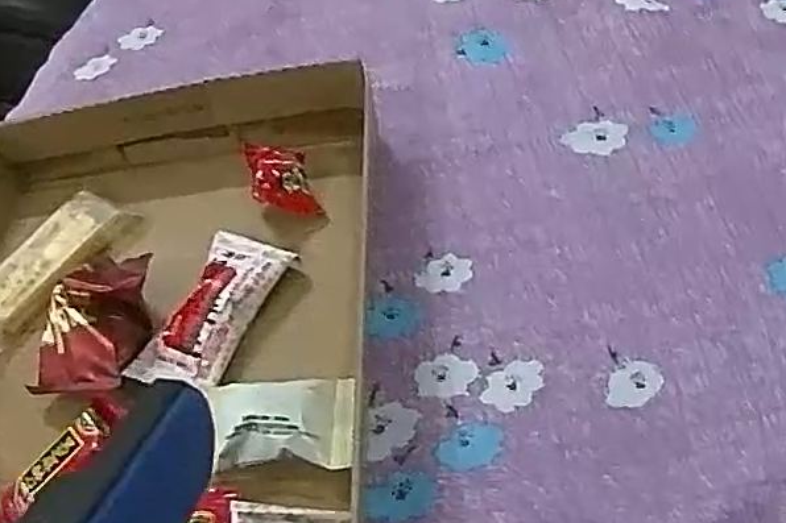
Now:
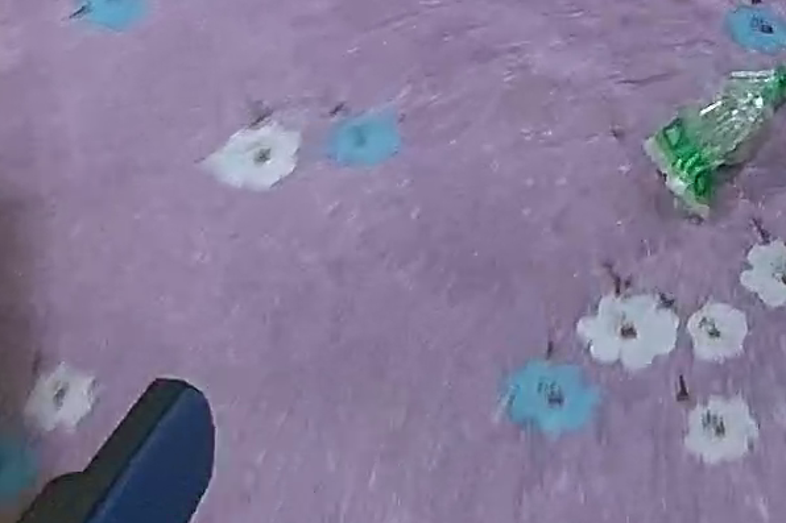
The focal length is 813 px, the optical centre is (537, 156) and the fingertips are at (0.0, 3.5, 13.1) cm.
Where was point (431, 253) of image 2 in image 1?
[719, 195]
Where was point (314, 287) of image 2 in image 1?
[637, 213]
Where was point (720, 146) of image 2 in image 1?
out of view
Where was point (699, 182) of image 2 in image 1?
out of view
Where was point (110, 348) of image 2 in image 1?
[486, 246]
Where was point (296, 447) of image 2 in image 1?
[619, 302]
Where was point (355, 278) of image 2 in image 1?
[666, 208]
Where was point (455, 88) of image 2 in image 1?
[736, 100]
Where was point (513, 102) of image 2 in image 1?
[776, 108]
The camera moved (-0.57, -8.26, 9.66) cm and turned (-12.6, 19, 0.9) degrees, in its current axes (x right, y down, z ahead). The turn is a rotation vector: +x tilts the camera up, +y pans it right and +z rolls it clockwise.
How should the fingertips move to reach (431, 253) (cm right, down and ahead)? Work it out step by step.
Same point in image 1: (719, 195)
Lens distortion: small
With the camera's turn undone = (719, 195) rotated by (12.6, -19, -0.9) degrees = (445, 13)
Disparity in y = 13 - 253 = -240 px
Pixels from centre = 13 - 156 = -143 px
Depth = (focal length * move down - pixels from centre * move ahead) / disparity = (813 * (-8.26) - (-143) * 9.66) / (-240) = (-6715.38 - (-1381.38)) / (-240) = -5334 / (-240) = 22.2 cm
Right of the camera = (x - centre x) * depth / focal length = (431 - 537) * 22.2 / 813 = -2.9 cm
Down from the camera = (y - centre y) * depth / focal length = (253 - 156) * 22.2 / 813 = 2.6 cm
Offset = (right, down, depth) - fingertips = (-2.9, 2.6, 22.2) - (0.0, 3.5, 13.1) = (-2.9, -0.9, 9.1) cm
Between the fingers? no
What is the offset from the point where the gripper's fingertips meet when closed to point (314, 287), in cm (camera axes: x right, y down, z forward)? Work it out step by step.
Same point in image 1: (637, 213)
Lens distortion: small
With the camera's turn undone = (637, 213) rotated by (12.6, -19, -0.9) degrees = (362, 32)
Disparity in y = 32 - 287 = -255 px
Pixels from centre = 32 - 156 = -124 px
Depth = (focal length * move down - pixels from centre * move ahead) / disparity = (813 * (-8.26) - (-124) * 9.66) / (-255) = (-6715.38 - (-1197.84)) / (-255) = -5517.54 / (-255) = 21.6 cm
Right of the camera ≈ -6.1 cm
Down from the camera ≈ 3.6 cm
Offset = (right, down, depth) - fingertips = (-6.1, 3.6, 21.6) - (0.0, 3.5, 13.1) = (-6.1, 0.1, 8.5) cm
Between the fingers? no
